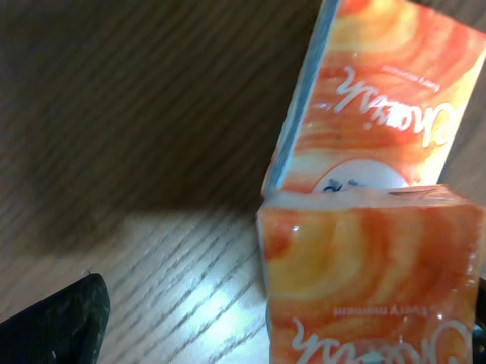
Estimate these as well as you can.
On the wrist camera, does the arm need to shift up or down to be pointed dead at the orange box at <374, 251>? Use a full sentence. Going by the hand-eye camera, the hand must shift toward the orange box at <374, 251> up.
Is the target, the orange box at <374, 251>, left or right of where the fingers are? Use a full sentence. Relative to my fingers, the orange box at <374, 251> is on my right.
